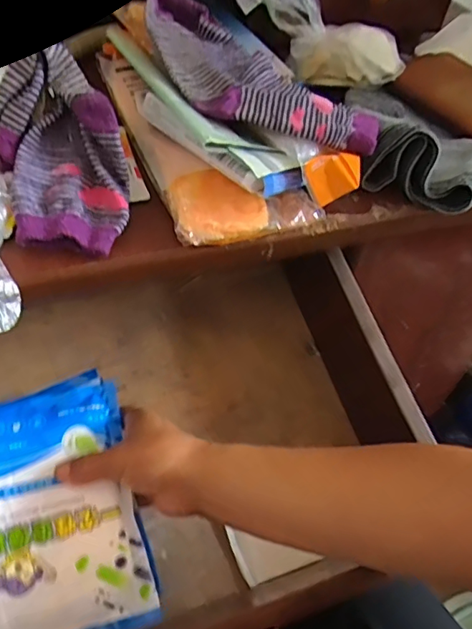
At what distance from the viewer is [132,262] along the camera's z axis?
1.148 ft

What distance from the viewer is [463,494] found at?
0.269m

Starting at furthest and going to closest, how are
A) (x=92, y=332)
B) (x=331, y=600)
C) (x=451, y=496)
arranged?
(x=92, y=332)
(x=331, y=600)
(x=451, y=496)

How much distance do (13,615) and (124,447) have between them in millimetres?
129

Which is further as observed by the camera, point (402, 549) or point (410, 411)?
point (410, 411)

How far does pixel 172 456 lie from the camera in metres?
0.350

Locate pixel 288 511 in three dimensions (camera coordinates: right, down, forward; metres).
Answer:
(0.031, 0.119, 0.318)

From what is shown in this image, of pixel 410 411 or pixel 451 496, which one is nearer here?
pixel 451 496

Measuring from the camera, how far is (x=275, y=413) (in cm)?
48.7

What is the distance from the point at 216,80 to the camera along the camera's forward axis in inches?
15.54

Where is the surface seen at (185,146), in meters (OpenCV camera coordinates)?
(-0.037, -0.122, 0.386)

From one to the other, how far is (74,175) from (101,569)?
0.273 meters

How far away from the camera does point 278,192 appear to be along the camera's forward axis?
366mm

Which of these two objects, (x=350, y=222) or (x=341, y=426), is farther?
(x=341, y=426)

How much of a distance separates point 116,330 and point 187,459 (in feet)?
0.597

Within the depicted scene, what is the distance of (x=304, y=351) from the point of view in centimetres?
51.1

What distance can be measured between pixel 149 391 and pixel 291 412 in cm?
13.3

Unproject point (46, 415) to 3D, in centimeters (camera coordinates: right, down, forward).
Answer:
(-14.9, 8.0, 40.5)

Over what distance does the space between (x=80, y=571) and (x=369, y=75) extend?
463 millimetres

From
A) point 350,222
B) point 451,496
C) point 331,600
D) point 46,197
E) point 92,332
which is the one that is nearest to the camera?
point 451,496

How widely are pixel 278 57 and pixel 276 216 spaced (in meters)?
0.221

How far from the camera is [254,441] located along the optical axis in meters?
0.475

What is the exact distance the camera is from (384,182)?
1.340 ft
